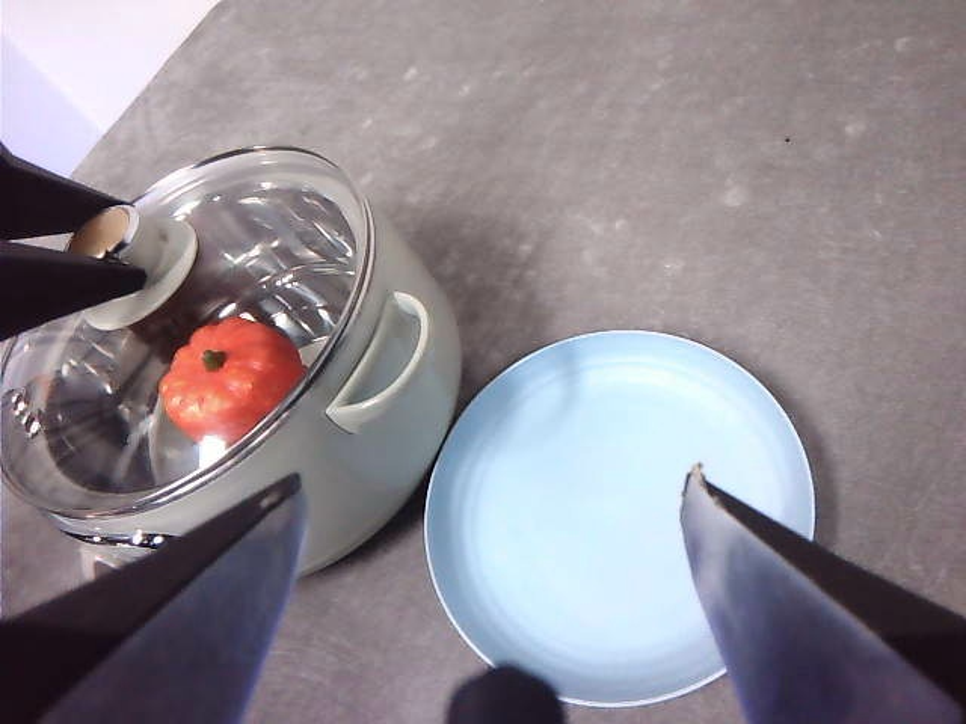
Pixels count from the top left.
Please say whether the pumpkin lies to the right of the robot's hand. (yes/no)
no
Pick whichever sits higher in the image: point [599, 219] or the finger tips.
point [599, 219]
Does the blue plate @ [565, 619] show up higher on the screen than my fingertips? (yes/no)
no
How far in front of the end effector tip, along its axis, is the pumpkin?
around 23.5 centimeters
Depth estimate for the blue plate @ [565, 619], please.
around 8.3 centimeters
